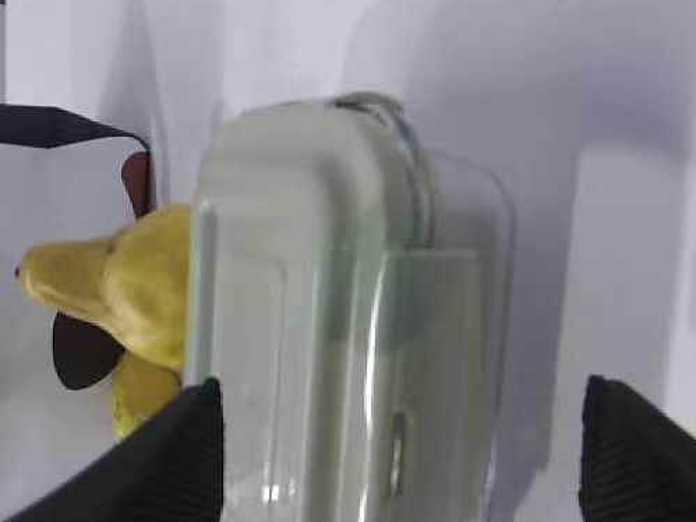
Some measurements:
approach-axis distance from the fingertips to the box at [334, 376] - 2.5cm
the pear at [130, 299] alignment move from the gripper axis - left by 9.9cm, down by 4.1cm
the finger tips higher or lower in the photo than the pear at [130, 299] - lower
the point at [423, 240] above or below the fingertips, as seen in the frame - above
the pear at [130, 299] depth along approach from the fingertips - 13.7cm
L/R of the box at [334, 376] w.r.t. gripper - left
